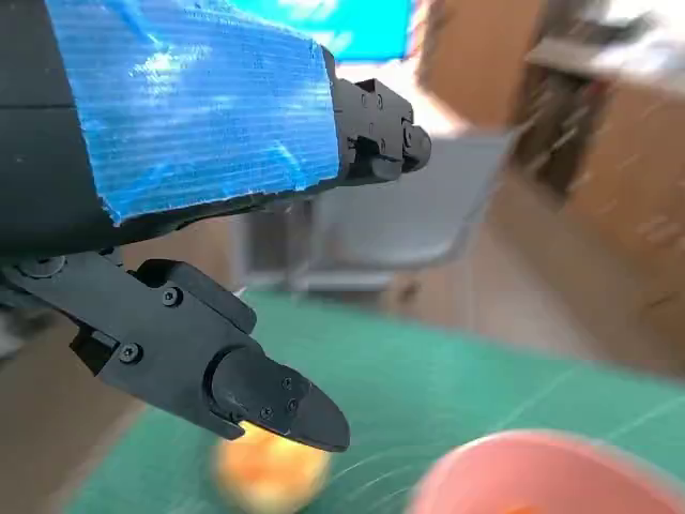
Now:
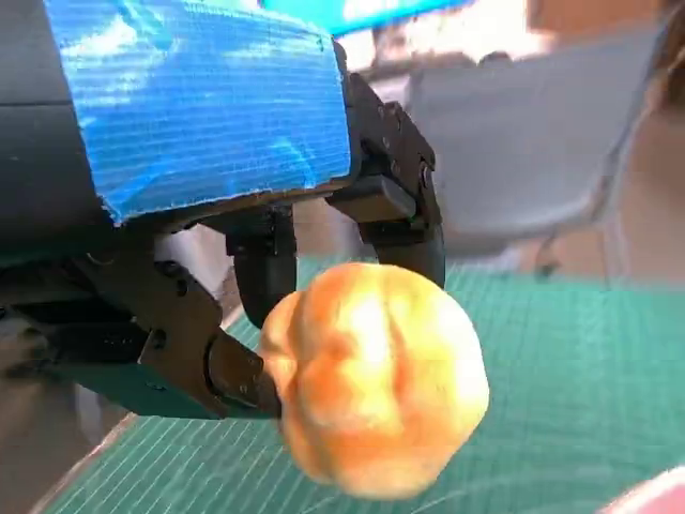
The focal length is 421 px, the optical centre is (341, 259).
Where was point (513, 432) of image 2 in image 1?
[395, 427]
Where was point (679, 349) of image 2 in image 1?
[482, 381]
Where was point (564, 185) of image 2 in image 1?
[431, 232]
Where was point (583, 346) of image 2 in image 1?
[435, 376]
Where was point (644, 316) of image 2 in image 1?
[469, 359]
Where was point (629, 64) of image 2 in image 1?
[486, 154]
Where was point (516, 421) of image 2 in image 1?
[397, 420]
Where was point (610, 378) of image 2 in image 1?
[447, 397]
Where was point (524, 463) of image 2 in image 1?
[400, 444]
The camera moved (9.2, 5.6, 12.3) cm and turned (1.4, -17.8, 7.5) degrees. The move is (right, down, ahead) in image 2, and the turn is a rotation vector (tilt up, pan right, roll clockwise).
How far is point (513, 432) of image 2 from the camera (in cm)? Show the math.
In image 1: (395, 427)
Lens distortion: small
Corrected for the turn = (395, 427) rotated by (-1.4, 17.8, -7.5) degrees = (565, 439)
Shift in x = 565 - 513 = 52 px
Pixels from centre = 565 - 341 = 224 px
Depth = (focal length * move right - pixels from centre * move ahead) / shift = (421 * 9.2 - 224 * 12.3) / 52 = (3873.2 - 2755.2) / 52 = 1118 / 52 = 21.5 cm
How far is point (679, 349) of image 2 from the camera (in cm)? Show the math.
In image 1: (482, 381)
Lens distortion: small
Corrected for the turn = (482, 381) rotated by (-1.4, 17.8, -7.5) degrees = (672, 383)
Shift in y = 383 - 349 = 34 px
Pixels from centre = 383 - 259 = 124 px
Depth = (focal length * move down - pixels from centre * move ahead) / shift = (421 * 5.6 - 124 * 12.3) / 34 = (2357.6 - 1525.2) / 34 = 832.4 / 34 = 24.5 cm
